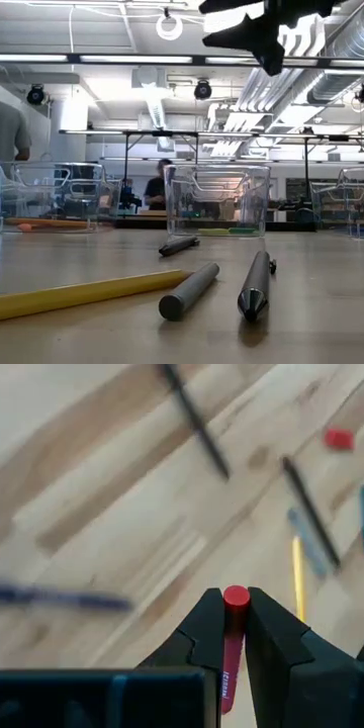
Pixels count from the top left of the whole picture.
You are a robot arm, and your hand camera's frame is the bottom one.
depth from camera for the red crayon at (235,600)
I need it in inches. 3.7 inches from the camera.
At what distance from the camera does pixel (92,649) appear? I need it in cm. The camera is 28.3 centimeters from pixel (92,649).
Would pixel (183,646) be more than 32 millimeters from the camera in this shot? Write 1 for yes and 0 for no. 1
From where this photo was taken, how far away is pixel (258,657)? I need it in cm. About 7.4 centimeters.
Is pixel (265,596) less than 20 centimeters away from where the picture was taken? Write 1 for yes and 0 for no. 1
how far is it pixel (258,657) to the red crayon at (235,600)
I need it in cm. I get 2.3 centimeters.
